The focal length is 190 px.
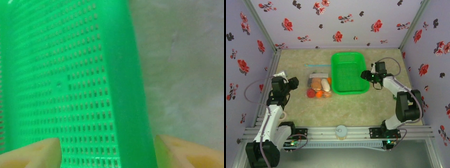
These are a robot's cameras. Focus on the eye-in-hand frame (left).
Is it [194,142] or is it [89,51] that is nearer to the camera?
[194,142]

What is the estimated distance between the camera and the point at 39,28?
24.6 centimetres

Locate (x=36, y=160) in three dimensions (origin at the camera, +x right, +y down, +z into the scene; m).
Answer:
(-0.028, 0.028, 0.069)

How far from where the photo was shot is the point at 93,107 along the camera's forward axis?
0.672ft

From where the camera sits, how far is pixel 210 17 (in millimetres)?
153

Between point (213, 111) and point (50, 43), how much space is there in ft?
0.65

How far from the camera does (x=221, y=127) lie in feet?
0.49

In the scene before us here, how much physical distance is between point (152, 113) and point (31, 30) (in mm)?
200

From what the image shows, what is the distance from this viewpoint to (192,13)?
0.16m

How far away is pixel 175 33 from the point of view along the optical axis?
0.546 feet

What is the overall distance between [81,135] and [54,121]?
0.153ft

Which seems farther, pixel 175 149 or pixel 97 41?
pixel 97 41

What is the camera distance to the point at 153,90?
0.577 ft

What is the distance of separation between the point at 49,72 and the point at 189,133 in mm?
180

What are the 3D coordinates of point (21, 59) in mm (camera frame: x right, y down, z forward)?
(-135, -36, 270)

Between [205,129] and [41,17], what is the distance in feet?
0.75

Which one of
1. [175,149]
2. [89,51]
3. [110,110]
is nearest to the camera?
[175,149]

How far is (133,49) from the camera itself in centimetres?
17.8

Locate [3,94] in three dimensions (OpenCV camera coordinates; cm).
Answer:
(-16.1, 1.5, 27.2)

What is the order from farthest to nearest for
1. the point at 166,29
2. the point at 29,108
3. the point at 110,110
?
the point at 29,108
the point at 110,110
the point at 166,29

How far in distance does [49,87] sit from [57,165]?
0.17 meters

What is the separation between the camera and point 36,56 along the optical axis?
0.842 feet

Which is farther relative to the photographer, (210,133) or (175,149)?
(210,133)
